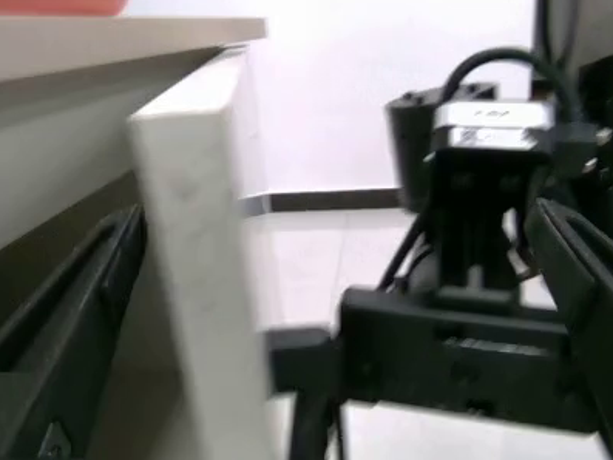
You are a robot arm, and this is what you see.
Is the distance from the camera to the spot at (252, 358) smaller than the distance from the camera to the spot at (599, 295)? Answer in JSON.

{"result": false}

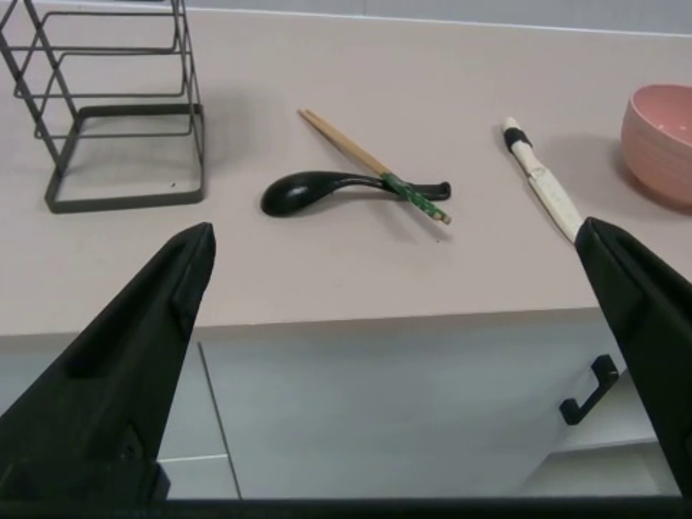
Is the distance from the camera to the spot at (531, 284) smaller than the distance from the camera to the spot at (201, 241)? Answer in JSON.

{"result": false}

